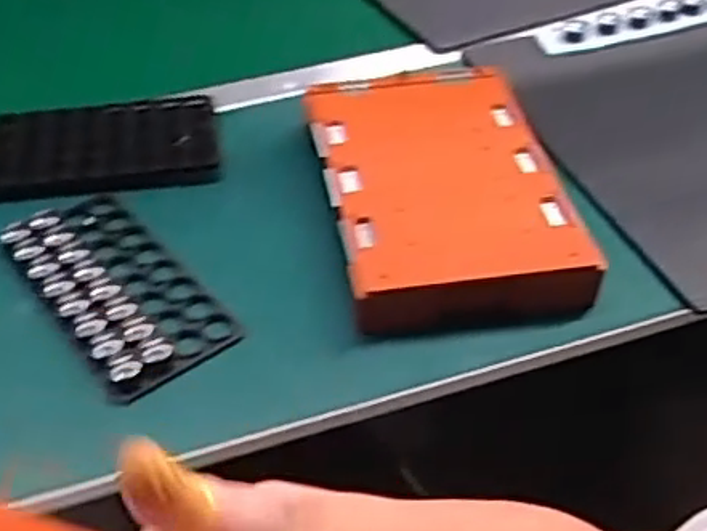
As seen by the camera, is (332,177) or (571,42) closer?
(332,177)

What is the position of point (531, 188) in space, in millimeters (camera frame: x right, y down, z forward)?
(125, -54, 650)

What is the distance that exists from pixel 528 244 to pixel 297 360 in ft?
0.566

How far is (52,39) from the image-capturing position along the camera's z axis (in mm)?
1215

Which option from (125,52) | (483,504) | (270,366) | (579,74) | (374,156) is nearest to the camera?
(483,504)

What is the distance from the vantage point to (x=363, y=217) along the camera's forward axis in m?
0.634

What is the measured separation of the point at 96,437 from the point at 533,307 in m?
0.292

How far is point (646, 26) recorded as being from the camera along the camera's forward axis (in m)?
0.829

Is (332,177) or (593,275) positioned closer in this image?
(593,275)

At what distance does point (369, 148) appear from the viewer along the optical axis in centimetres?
67.5

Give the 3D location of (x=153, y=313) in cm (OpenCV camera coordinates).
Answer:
(-13.9, 3.3, 61.8)

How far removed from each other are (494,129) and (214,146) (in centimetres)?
22.1

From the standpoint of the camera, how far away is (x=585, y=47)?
820 millimetres

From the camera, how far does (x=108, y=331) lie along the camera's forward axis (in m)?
0.587

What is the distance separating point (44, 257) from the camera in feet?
2.076

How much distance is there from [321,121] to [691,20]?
1.195 ft

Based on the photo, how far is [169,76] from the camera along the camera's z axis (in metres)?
1.349

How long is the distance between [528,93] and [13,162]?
1.383 ft

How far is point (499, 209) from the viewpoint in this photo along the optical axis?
64.0cm

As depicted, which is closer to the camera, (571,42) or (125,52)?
(571,42)

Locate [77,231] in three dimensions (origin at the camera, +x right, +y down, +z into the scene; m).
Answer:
(-0.205, -0.025, 0.662)

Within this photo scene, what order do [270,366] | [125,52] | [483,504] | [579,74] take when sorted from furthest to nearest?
[125,52] → [579,74] → [270,366] → [483,504]

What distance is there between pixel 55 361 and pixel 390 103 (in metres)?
0.323
